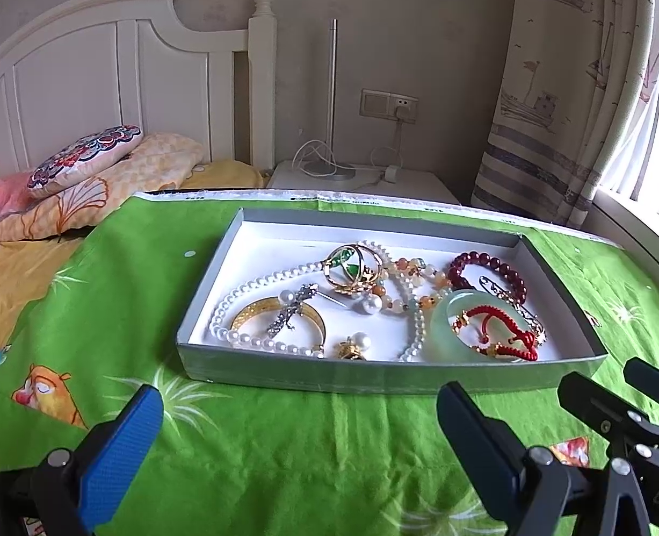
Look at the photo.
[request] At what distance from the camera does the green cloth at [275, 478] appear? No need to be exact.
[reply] around 5 in
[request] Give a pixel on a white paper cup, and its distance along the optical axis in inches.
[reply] I can't spot any white paper cup.
